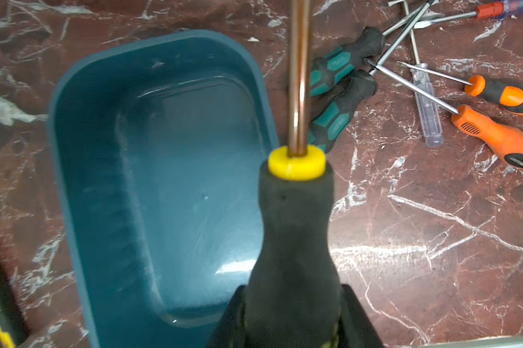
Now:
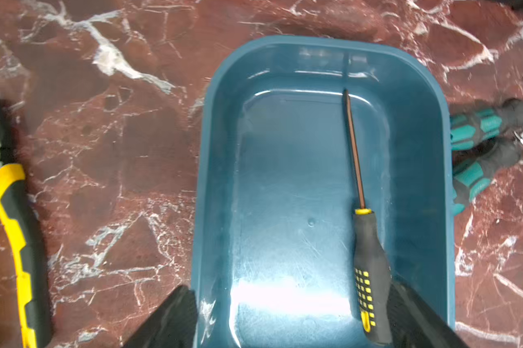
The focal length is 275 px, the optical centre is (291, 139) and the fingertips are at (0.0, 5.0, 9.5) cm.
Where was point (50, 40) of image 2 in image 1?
out of view
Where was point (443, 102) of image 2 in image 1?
[253, 63]
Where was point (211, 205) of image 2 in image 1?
[95, 210]
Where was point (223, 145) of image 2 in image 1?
[102, 156]
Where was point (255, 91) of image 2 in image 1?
[129, 99]
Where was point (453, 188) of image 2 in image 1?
[309, 133]
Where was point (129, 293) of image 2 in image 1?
[76, 290]
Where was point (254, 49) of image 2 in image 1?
[78, 70]
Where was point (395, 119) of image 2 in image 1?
[251, 87]
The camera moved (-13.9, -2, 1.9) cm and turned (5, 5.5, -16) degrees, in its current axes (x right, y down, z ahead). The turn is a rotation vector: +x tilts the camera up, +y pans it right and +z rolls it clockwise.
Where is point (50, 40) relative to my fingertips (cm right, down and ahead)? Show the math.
In image 1: out of view, so can't triangulate
Estimated depth ≈ 22.2 cm
Right of the camera ≈ -19.5 cm
Down from the camera ≈ -7.5 cm
From the fingertips = (right, down, depth) − fingertips = (-19.5, -7.5, 22.2) − (0.0, 5.0, 9.5) = (-19.5, -12.5, 12.7) cm
Is that point where the fingertips would close? no
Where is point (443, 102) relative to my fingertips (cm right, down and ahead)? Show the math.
In image 1: (253, 63)
Lens distortion: small
Without the rotation = (253, 63) rotated by (-5, -5.5, 16) degrees = (246, 76)
Parallax in x = 246 − 443 = -197 px
Pixels from centre = 246 − 291 = -45 px
Depth = (focal length × move right − pixels from centre × move ahead) ÷ parallax = (275 × (-13.9) − (-45) × 1.9) ÷ (-197) = (-3822.5 − (-85.5)) ÷ (-197) = -3737 ÷ (-197) = 19.0 cm
Right of the camera ≈ 10.6 cm
Down from the camera ≈ -2.4 cm
From the fingertips = (right, down, depth) − fingertips = (10.6, -2.4, 19.0) − (0.0, 5.0, 9.5) = (10.6, -7.4, 9.5) cm
Is that point where the fingertips would close? no
